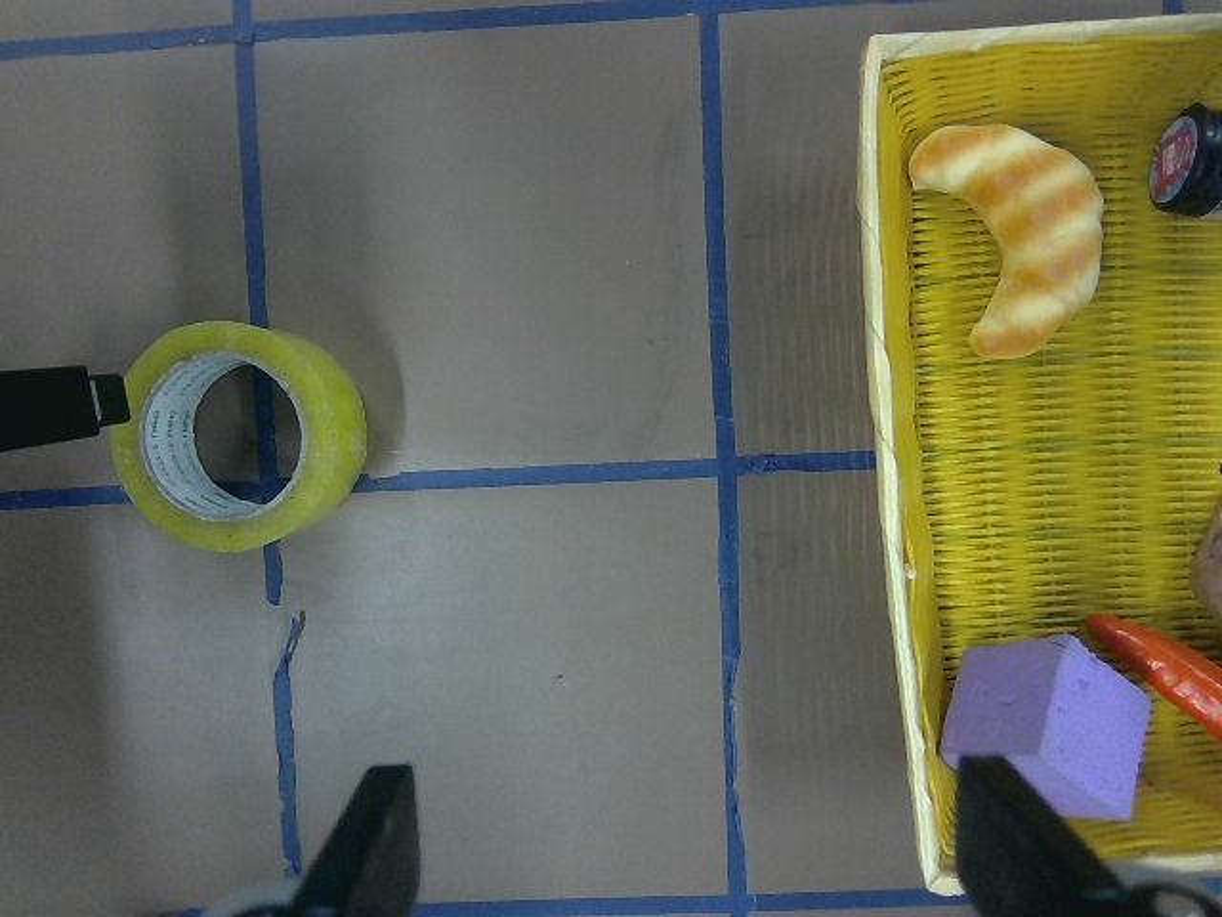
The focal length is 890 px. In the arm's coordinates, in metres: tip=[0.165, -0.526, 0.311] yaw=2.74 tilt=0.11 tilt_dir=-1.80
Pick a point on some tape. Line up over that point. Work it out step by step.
Tape: pixel (159, 467)
Where the gripper would land: (655, 572)
Offset right in the image ≈ -0.241 m
Offset up in the image ≈ 0.062 m
Image right, in the arm's axes = (cos(yaw), sin(yaw)) = (cos(2.74), sin(2.74)) = (-0.920, 0.391)
Image up, in the arm's axes = (-sin(yaw), cos(yaw)) = (-0.391, -0.920)
Move = offset right × image right + offset up × image up = -0.241 × (-0.920, 0.391) + 0.062 × (-0.391, -0.920) = (0.197, -0.151) m
Goal = tip + move = (0.165, -0.526) + (0.197, -0.151) = (0.362, -0.677) m
Distance to move = √(0.197² + (-0.151)²) = 0.248 m
Lined up before moving (within 0.02 m)? 0.248 ≥ 0.02, so no
